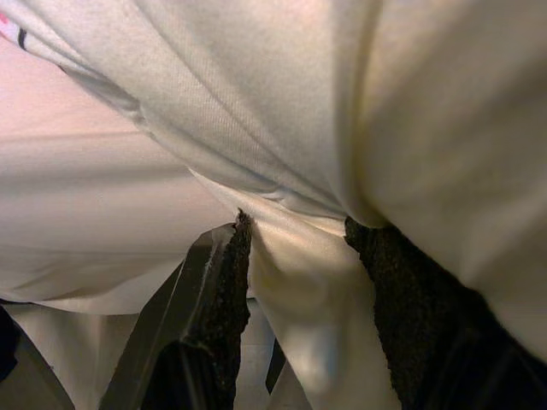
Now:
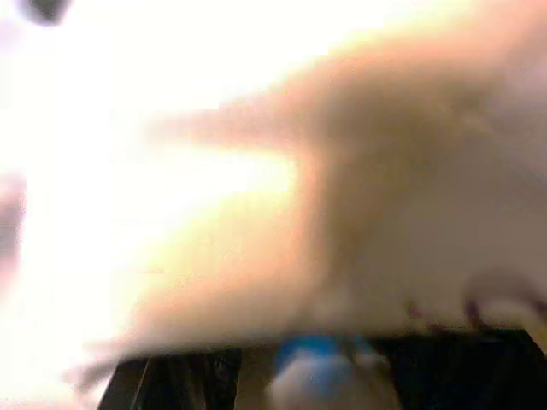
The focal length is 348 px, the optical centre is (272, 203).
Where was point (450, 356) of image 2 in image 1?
on the gripper
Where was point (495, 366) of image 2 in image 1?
on the gripper
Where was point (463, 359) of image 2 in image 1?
on the gripper
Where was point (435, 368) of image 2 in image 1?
on the gripper
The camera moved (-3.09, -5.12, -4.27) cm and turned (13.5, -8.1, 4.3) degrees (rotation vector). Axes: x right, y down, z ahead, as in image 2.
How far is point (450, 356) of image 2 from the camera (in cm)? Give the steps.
Match in image 1: it moves with the camera, so can't triangulate
Depth ≈ 6.2 cm
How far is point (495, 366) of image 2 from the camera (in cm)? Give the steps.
Match in image 1: it moves with the camera, so can't triangulate
Depth ≈ 6.2 cm
